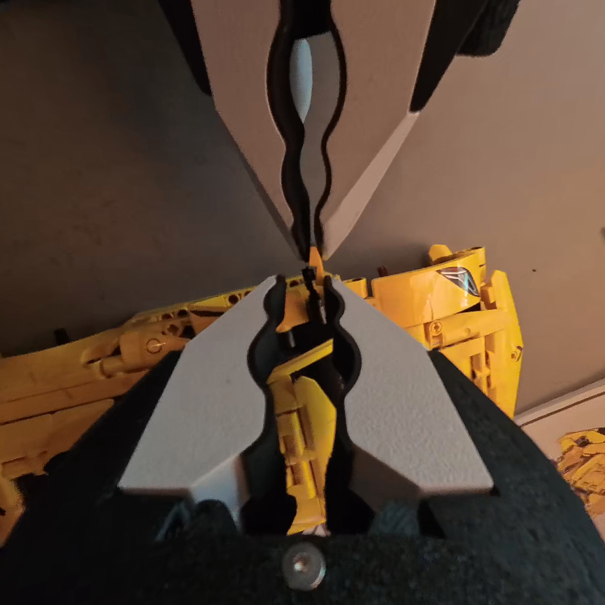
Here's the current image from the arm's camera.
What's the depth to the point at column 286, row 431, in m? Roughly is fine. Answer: It's about 0.14 m away.
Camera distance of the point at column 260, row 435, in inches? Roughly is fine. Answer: Approximately 3 in.
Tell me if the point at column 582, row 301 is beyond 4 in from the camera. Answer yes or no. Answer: Yes
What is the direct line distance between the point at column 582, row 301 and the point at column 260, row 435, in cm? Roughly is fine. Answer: I'd say 24 cm.
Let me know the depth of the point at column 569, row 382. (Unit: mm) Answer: Depth: 230 mm.
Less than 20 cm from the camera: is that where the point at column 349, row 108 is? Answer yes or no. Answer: Yes
